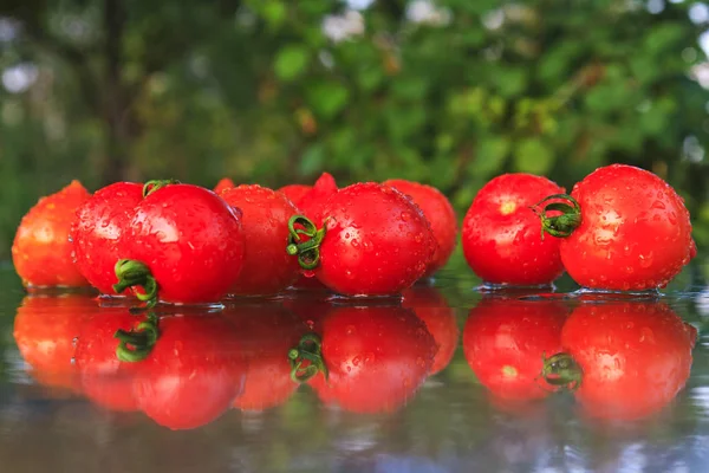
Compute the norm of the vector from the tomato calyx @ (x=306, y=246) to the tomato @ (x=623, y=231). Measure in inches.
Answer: 5.5 inches or so.
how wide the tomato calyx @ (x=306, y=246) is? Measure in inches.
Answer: I'd put it at 0.7 inches.
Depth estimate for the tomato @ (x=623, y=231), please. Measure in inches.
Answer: The depth is 23.6 inches.
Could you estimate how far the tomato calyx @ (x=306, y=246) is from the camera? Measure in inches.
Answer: Looks like 23.4 inches.
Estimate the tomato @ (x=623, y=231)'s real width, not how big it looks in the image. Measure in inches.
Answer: 2.2 inches or so.
